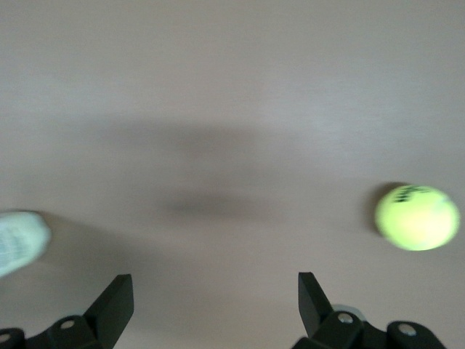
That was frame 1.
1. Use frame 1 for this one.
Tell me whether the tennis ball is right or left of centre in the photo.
Right
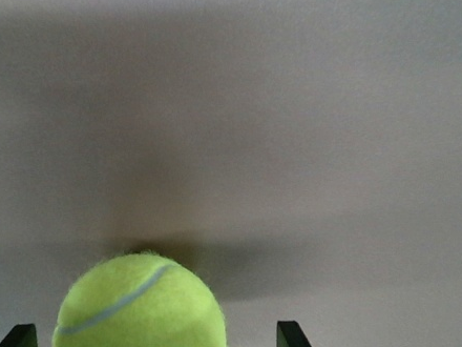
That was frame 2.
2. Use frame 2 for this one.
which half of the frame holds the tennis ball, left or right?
Left
